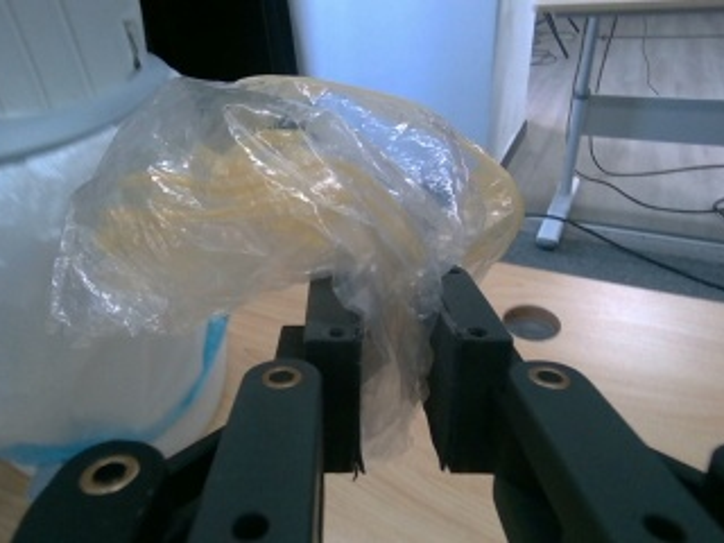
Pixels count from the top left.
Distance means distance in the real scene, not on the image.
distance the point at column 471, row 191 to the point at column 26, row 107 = 35.4 centimeters.
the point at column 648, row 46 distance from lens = 331.9 centimeters.
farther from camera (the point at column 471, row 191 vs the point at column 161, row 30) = The point at column 161, row 30.
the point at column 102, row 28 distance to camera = 31.4 centimeters.
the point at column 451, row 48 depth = 159.4 centimeters.
